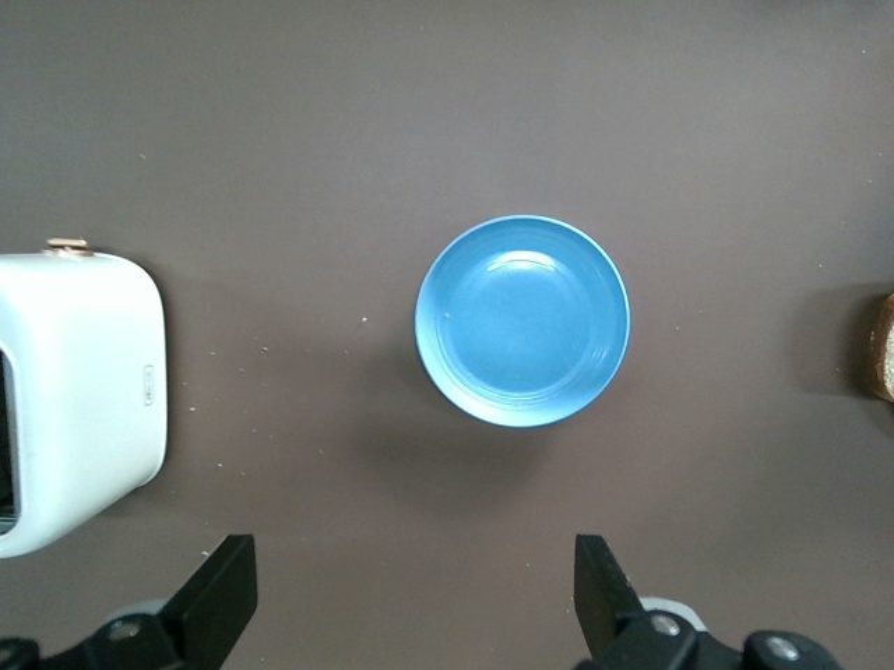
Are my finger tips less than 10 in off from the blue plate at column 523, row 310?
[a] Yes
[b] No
b
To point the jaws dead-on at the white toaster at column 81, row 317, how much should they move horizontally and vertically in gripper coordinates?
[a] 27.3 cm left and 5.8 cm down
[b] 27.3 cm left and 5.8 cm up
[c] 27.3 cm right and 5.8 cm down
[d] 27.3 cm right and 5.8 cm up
b
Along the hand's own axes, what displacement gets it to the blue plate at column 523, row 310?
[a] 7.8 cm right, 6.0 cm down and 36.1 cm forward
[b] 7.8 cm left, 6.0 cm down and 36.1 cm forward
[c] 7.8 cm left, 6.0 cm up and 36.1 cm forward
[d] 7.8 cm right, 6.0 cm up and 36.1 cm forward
d
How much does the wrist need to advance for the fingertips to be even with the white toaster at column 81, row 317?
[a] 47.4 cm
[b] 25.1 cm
b
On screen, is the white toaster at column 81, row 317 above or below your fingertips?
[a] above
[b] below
a
